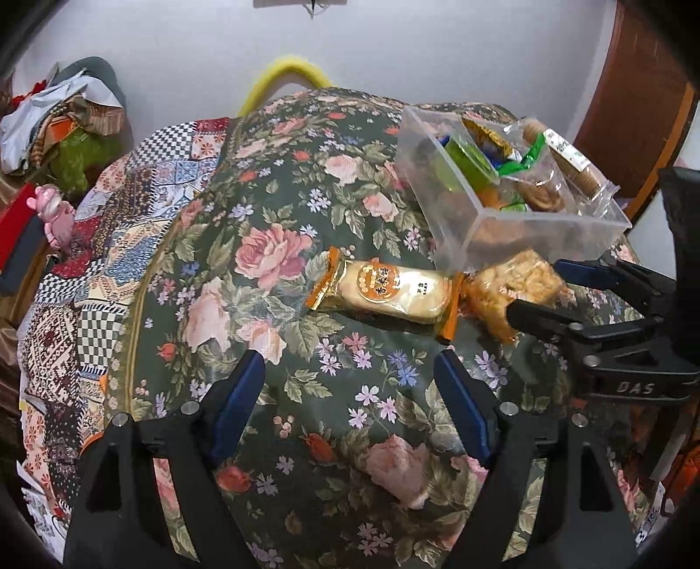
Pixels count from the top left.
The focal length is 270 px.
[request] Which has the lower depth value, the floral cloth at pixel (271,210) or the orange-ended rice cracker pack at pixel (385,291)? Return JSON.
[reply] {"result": "orange-ended rice cracker pack"}
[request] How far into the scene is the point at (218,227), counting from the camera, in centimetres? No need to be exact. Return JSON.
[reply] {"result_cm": 23}
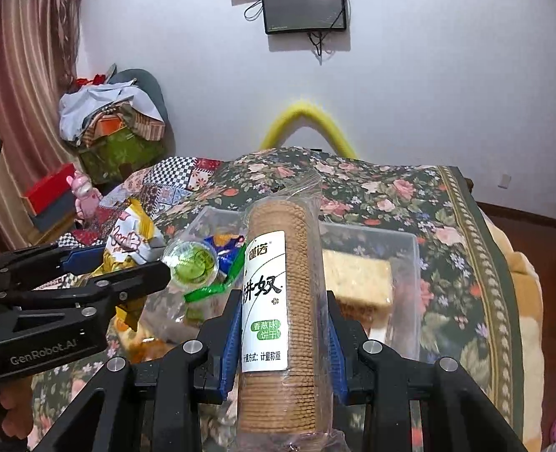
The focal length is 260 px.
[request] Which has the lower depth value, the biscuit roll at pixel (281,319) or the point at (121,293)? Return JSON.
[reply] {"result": "biscuit roll at pixel (281,319)"}
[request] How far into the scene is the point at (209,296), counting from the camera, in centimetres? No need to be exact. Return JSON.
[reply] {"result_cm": 21}
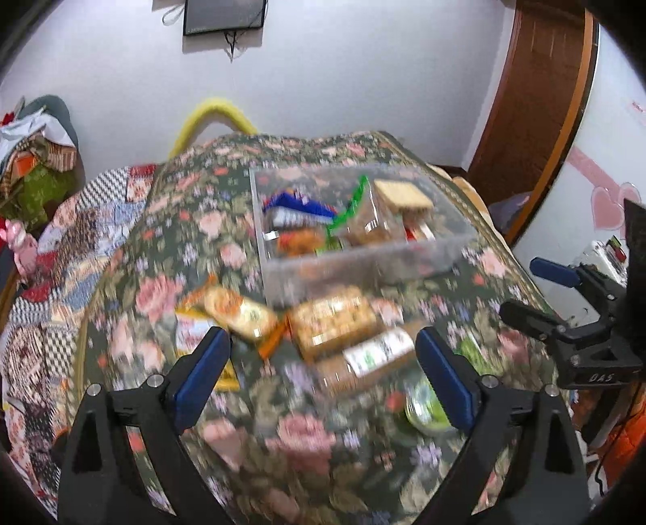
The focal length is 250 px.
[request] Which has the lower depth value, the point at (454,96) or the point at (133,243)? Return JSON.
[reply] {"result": "point at (133,243)"}
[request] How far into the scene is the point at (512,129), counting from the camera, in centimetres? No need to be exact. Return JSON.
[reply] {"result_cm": 135}
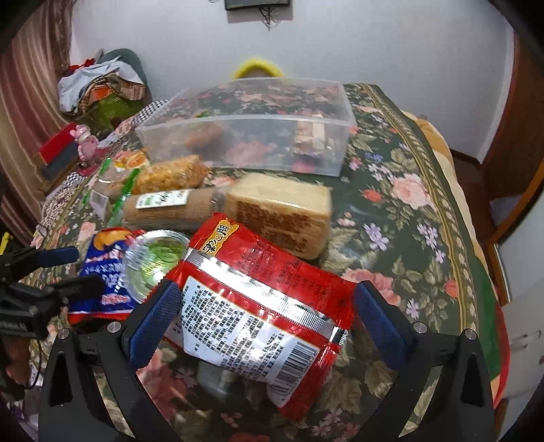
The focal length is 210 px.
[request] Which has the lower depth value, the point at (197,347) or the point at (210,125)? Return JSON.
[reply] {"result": "point at (197,347)"}
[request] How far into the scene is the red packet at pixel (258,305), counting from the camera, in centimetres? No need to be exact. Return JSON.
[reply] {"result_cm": 10}
